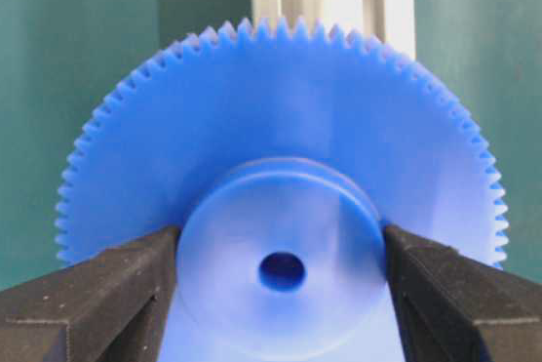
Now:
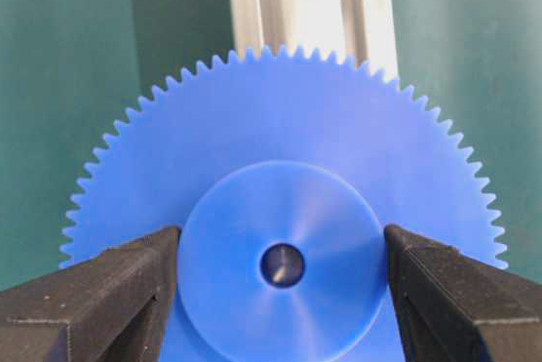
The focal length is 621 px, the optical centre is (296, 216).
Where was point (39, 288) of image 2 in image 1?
on the gripper
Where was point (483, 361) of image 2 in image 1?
on the gripper
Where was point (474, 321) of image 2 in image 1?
on the gripper
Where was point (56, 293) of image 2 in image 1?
on the gripper
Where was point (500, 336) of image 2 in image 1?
on the gripper
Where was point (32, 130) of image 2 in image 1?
out of view
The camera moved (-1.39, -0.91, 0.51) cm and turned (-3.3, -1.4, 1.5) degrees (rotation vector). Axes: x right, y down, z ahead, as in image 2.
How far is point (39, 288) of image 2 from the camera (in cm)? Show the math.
In image 1: it moves with the camera, so can't triangulate
Depth ~ 11.4 cm
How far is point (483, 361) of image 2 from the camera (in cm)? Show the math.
In image 1: it moves with the camera, so can't triangulate
Depth ~ 9.0 cm
